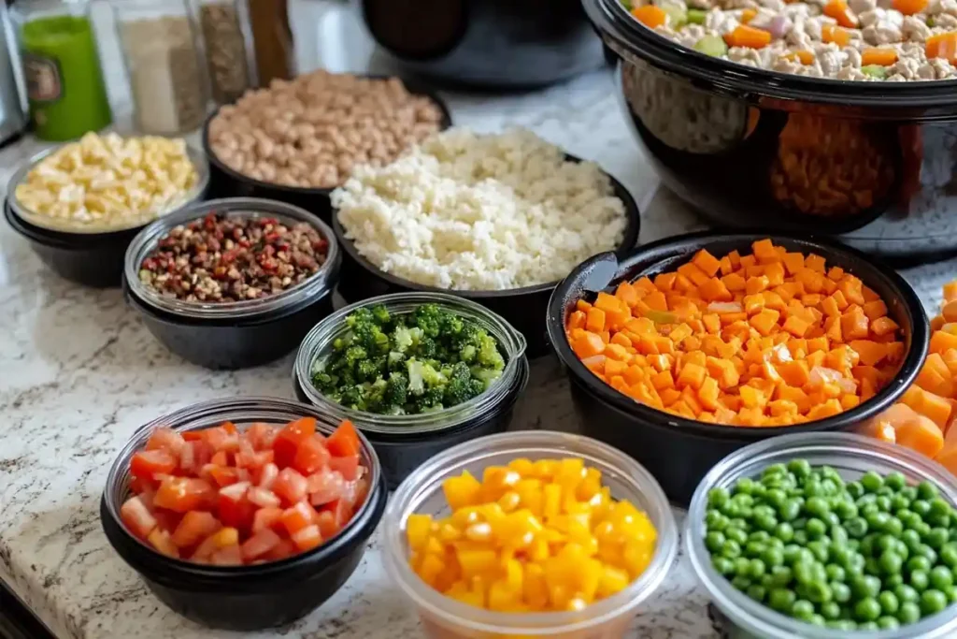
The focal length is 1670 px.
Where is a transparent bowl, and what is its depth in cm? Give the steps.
Pixel: (251, 581)
Opposite edges: (103, 503), (361, 558)
Size in pixels = sqrt((361 - 103)^2 + (558 - 503)^2) = 264 px
Real size: about 11.3 cm
Distance from the camera = focal length * real size / size in pixels = 1670 * 11.3 / 264 = 71.5 cm
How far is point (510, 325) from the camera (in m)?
0.854
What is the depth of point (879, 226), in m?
0.864
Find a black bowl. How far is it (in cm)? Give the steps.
Pixel: (691, 437)
Opposite edges: (573, 391), (923, 313)
Size in pixels = sqrt((923 - 573)^2 + (391 - 313)^2) = 359 px
Real size: about 16.6 cm
Distance from the camera = focal length * real size / size in pixels = 1670 * 16.6 / 359 = 77.2 cm
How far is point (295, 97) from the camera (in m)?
1.052
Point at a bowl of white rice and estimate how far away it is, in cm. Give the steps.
Pixel: (478, 223)
Opposite edges: (335, 228), (639, 216)
Size in pixels = sqrt((639 - 335)^2 + (228 - 216)^2) = 304 px
Real size: about 16.5 cm
Distance from the camera = focal length * real size / size in pixels = 1670 * 16.5 / 304 = 90.6 cm
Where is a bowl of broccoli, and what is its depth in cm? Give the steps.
Pixel: (413, 372)
Opposite edges: (292, 370), (526, 376)
Size in pixels = sqrt((526 - 292)^2 + (376 - 370)^2) = 234 px
Real size: about 11.3 cm
Distance from the camera = focal length * real size / size in pixels = 1670 * 11.3 / 234 = 80.6 cm
